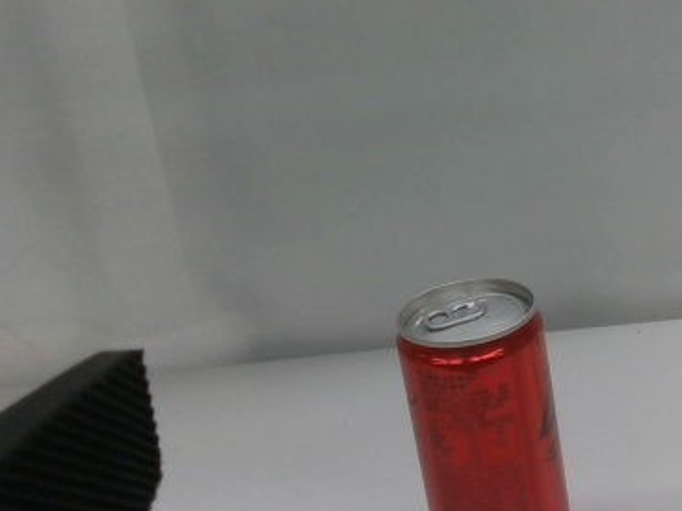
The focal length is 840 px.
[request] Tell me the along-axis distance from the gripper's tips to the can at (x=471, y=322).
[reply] 16.9 cm.
